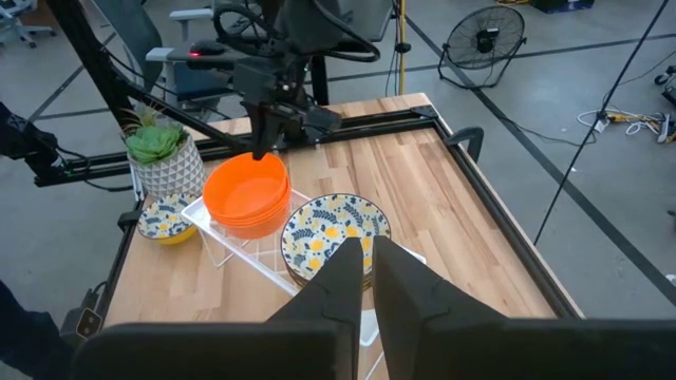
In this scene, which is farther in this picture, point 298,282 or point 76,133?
point 76,133

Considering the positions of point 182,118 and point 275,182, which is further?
point 182,118

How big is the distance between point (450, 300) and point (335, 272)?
0.025 meters

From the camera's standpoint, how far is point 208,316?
0.563m

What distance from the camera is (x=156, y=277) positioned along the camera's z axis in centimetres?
62.5

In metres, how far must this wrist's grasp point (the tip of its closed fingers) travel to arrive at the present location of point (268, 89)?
0.331

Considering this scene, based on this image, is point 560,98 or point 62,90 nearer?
point 560,98

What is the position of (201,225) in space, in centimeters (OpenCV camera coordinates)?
(-19.7, 4.9, 50.6)

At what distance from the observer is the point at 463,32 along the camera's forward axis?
256.1 cm

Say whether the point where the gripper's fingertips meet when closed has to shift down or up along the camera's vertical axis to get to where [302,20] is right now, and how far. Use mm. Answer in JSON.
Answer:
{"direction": "up", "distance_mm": 198}

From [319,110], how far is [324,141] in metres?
0.458

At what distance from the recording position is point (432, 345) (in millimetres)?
60

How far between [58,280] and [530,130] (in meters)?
2.891

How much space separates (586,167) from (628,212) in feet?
1.197

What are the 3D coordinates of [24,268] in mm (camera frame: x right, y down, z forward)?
(-1567, 387, 1719)

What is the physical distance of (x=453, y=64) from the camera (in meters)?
2.964

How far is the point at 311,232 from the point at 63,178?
775mm

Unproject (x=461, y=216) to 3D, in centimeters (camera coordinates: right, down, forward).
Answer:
(25.1, 4.9, 68.0)

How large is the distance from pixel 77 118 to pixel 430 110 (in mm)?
3008

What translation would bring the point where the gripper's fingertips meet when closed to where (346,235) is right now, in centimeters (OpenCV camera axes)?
(0.5, 3.6, 31.8)

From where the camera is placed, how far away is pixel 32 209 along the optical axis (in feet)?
6.682

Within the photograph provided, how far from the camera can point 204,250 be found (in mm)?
662

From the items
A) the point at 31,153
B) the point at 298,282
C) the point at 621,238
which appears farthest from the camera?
the point at 621,238

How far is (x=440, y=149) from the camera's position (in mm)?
838

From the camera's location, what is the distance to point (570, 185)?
6.312 feet

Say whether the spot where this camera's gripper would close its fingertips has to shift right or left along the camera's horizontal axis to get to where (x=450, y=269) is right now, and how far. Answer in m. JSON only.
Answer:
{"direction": "right", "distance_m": 0.192}

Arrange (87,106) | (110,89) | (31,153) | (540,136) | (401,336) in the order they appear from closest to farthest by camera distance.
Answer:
1. (401,336)
2. (110,89)
3. (31,153)
4. (540,136)
5. (87,106)
